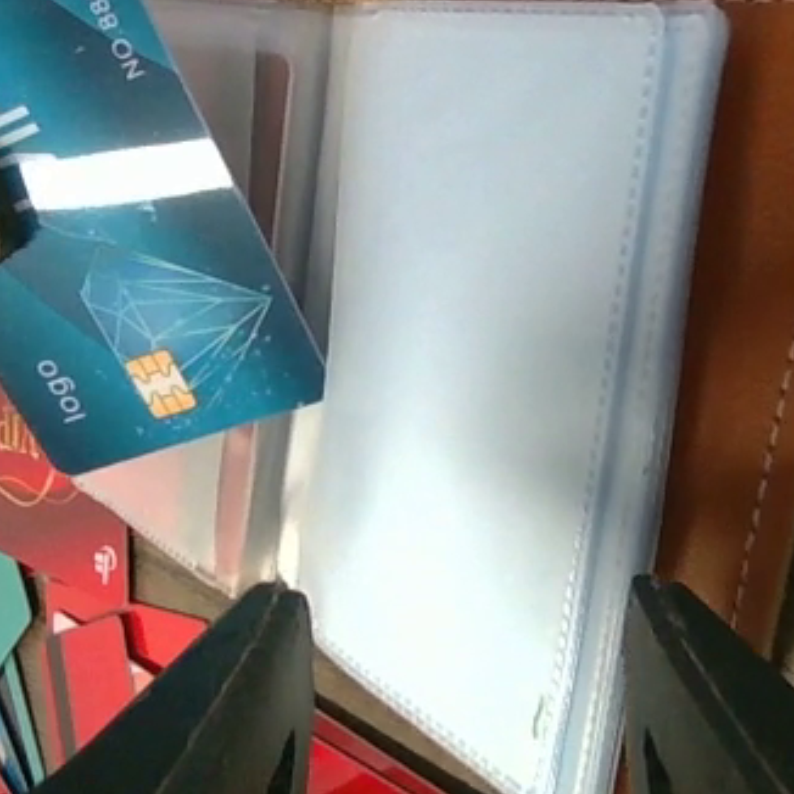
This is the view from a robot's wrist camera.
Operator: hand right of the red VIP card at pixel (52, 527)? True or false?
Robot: true
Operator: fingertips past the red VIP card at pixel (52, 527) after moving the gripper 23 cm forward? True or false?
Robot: true
